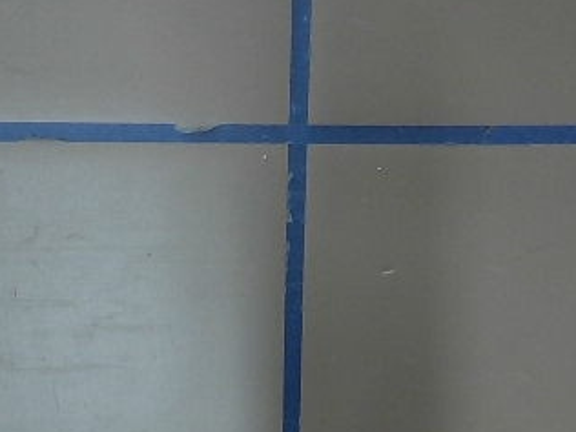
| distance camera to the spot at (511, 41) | 0.449 meters |
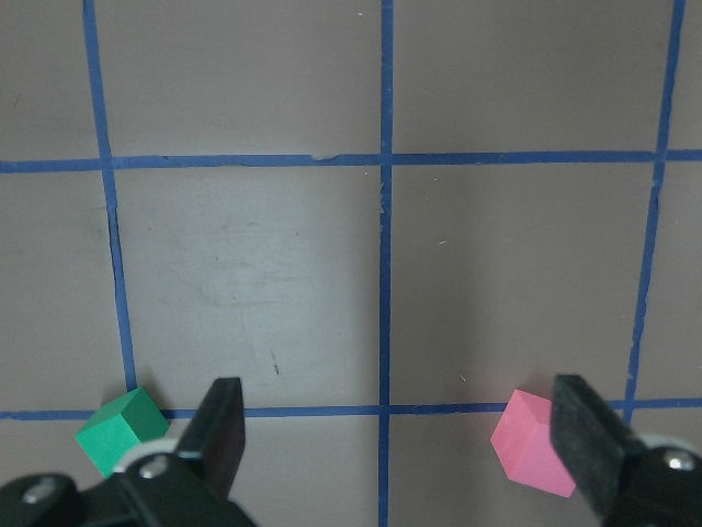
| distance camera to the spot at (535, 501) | 0.520 meters |
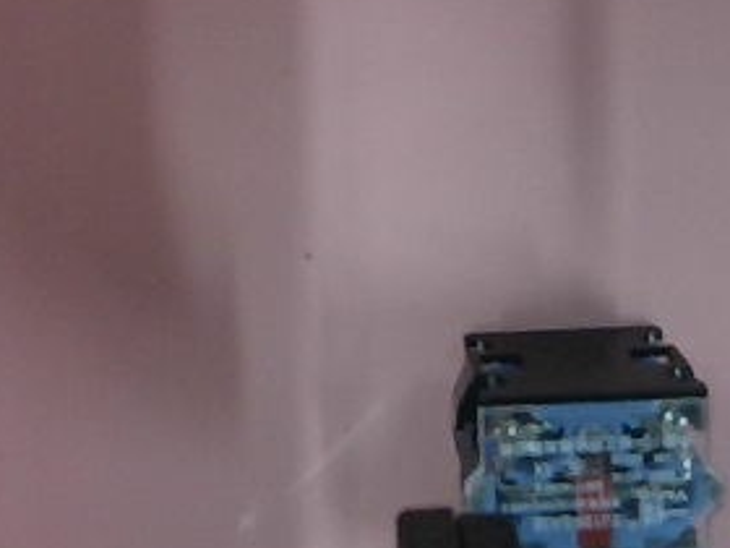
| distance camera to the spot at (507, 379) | 0.175 meters |
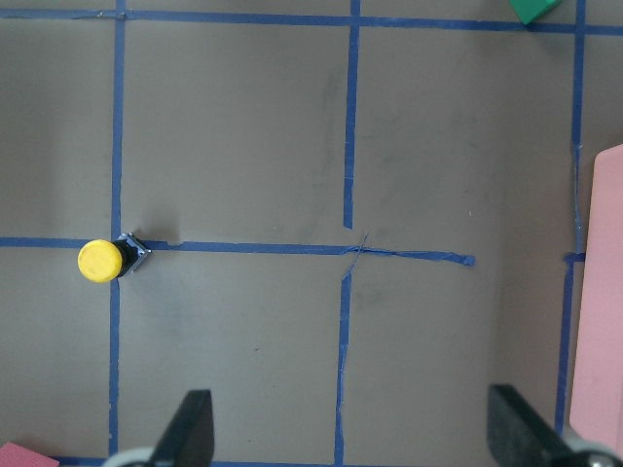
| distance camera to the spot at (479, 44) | 0.460 meters |
